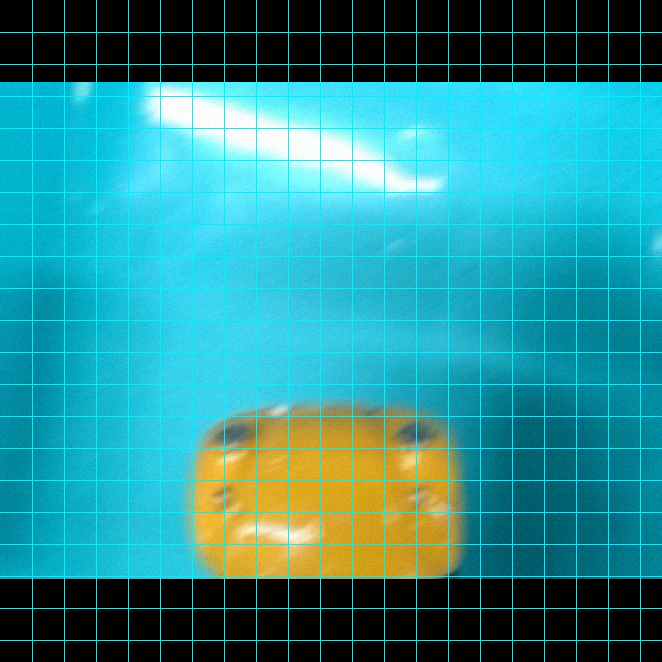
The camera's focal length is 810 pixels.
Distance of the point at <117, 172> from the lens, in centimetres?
27.6 cm
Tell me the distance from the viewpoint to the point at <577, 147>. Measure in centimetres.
25.9 cm
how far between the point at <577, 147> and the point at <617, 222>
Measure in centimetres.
2.7 cm
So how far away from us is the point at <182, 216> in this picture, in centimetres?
27.6 cm
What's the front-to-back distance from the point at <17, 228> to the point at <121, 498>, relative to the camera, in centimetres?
3.8 cm
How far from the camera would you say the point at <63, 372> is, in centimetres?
28.7 cm
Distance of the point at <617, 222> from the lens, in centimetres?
26.1 cm
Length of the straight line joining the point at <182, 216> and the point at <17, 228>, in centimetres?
5.1 cm
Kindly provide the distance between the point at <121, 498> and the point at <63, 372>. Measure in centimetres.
5.0 cm
